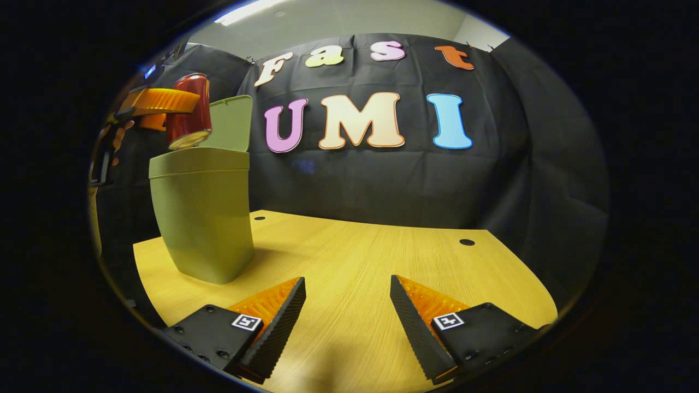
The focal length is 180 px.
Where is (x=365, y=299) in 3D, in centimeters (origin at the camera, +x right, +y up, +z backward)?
(3.4, -20.9, -27.2)

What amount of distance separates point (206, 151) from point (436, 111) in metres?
0.772

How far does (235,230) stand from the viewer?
31.3 centimetres

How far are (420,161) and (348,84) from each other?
52.5 centimetres

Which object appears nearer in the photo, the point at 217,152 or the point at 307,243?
the point at 217,152

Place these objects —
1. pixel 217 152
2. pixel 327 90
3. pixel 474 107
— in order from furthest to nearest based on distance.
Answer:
pixel 327 90, pixel 474 107, pixel 217 152

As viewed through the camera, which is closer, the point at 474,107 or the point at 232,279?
the point at 232,279

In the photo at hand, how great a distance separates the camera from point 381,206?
71.4cm

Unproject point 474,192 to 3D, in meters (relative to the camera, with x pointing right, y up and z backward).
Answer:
(0.527, 0.040, -0.571)

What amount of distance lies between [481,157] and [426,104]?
34.2 cm

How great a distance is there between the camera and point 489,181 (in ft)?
1.759

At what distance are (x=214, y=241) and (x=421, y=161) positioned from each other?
0.710 meters

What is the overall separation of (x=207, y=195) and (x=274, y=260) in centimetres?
26.4

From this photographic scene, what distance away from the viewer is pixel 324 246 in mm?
508

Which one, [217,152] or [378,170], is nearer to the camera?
[217,152]

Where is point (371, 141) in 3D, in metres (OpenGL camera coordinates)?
(0.101, 0.280, -0.666)

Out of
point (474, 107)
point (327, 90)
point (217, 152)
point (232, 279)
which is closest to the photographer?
point (217, 152)

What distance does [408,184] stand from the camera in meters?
0.658

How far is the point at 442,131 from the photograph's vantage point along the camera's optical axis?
1.848ft

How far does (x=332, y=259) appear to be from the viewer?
432 millimetres

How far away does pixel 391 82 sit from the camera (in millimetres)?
575

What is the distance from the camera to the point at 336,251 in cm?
47.8

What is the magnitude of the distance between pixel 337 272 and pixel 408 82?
0.859 meters
